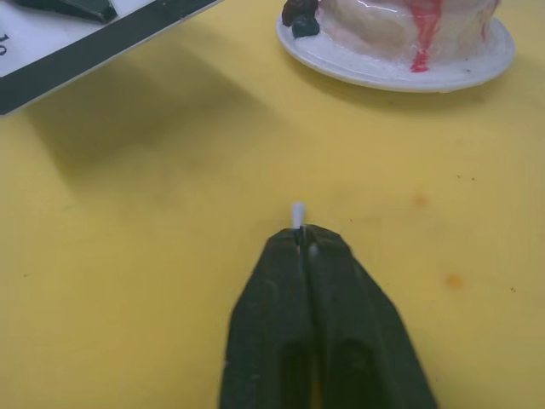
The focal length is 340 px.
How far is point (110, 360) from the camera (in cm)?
8.6
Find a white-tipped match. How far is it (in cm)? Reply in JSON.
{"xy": [298, 210], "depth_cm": 11.4}
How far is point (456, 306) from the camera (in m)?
0.096
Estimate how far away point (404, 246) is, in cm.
10.8
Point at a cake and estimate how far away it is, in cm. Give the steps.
Pixel: (421, 34)
Endpoints: (329, 36), (490, 36)
Size in pixels = 490 - 329 = 161 px
Physical size ~ 7.4 cm
Distance = focal length * physical size / size in pixels = 340 * 7.4 / 161 = 15.6 cm
